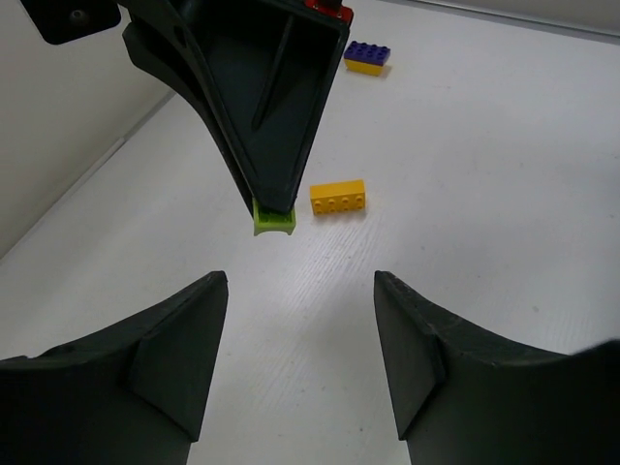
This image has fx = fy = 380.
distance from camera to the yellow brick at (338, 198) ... 437 millimeters
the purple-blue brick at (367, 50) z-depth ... 565 millimeters
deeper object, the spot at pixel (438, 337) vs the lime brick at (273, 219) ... The lime brick at (273, 219)
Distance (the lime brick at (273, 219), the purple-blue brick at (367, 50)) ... 504 millimeters
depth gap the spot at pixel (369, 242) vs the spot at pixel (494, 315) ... 58 millimeters
